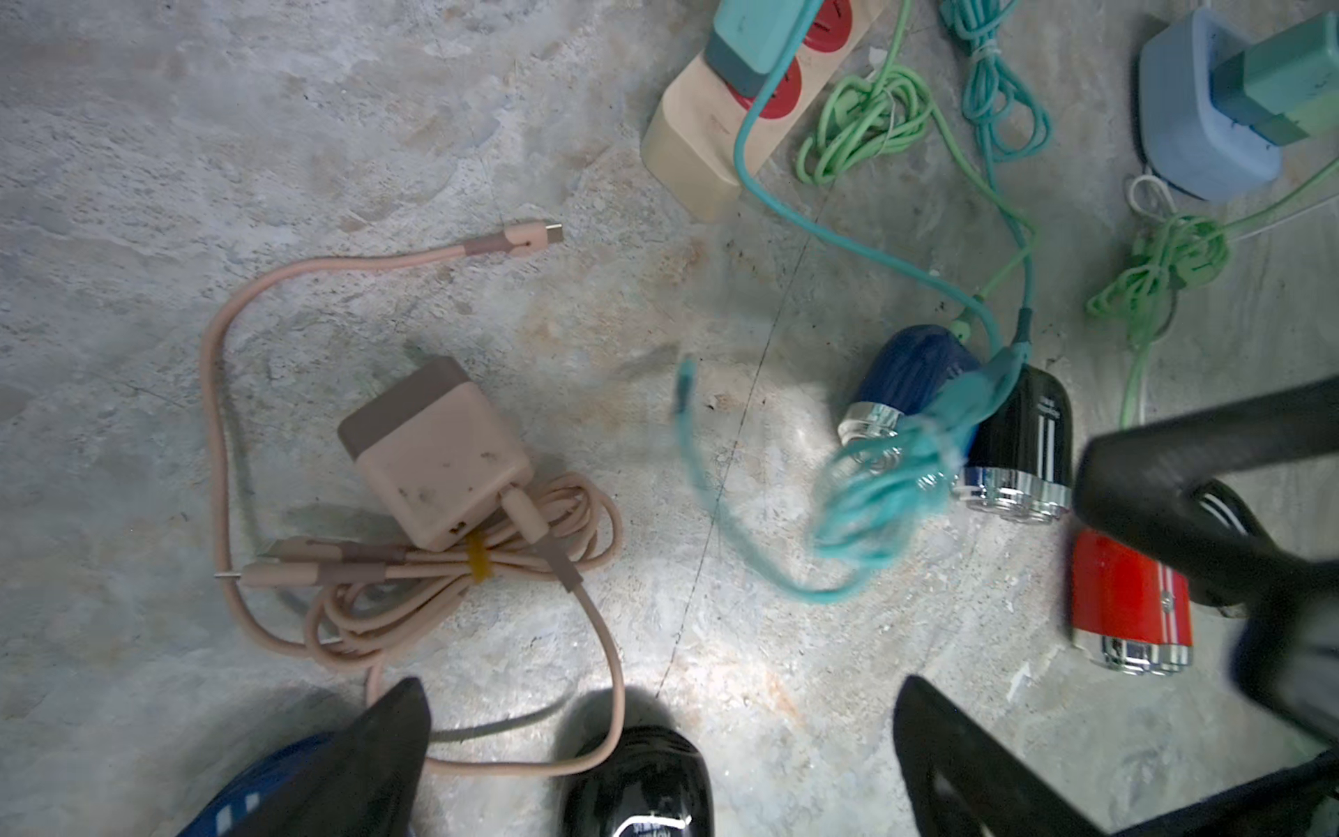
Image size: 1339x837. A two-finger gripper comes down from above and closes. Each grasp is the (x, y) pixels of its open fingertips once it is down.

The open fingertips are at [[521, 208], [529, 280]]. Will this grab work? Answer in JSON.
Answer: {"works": true}

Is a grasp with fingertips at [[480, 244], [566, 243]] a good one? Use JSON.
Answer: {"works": false, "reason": "finger_hits_object"}

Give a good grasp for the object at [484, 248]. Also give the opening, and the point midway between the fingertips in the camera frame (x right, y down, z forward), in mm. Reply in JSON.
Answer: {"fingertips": [[499, 201], [518, 289]], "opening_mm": 34, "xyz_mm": [-59, -66, 184]}

